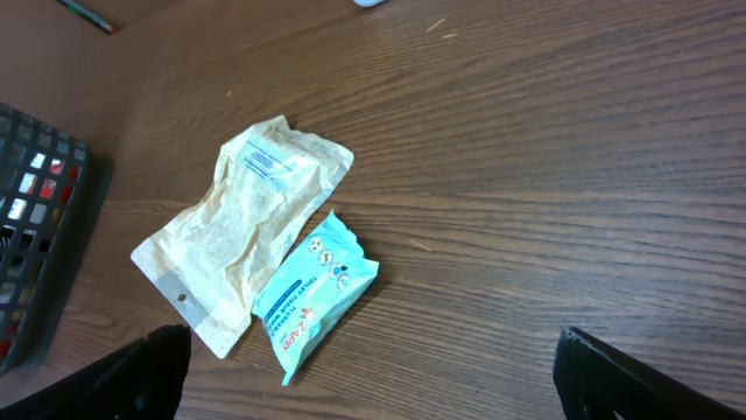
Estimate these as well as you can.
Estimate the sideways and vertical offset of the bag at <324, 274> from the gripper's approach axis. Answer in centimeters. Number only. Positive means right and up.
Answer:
-3.7, -10.1
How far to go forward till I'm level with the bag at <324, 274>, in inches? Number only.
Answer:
7.0
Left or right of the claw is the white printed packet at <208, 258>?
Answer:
left
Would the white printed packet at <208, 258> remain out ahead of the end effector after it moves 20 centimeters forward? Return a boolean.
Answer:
true
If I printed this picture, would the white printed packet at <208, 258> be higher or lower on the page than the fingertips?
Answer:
higher
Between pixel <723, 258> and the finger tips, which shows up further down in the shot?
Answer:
the finger tips
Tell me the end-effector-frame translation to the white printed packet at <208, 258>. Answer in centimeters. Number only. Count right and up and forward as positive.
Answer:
-16.6, -13.4, 25.4
